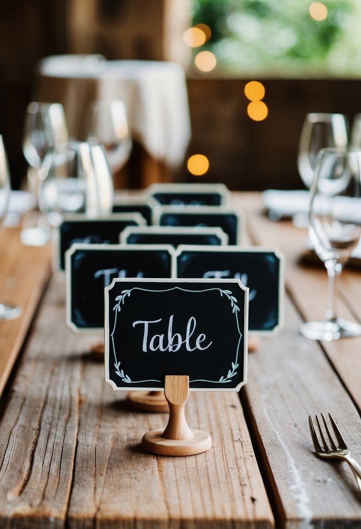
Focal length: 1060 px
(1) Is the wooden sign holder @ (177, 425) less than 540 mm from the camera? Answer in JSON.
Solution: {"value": false}
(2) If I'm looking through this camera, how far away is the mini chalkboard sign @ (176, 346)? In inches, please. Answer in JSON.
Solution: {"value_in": 31}
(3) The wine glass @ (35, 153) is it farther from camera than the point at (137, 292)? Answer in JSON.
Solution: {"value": true}
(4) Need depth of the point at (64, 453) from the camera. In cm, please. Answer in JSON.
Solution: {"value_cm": 79}
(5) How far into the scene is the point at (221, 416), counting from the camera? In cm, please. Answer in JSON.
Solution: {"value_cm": 85}
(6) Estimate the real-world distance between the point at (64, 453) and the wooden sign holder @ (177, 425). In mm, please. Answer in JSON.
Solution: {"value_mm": 87}
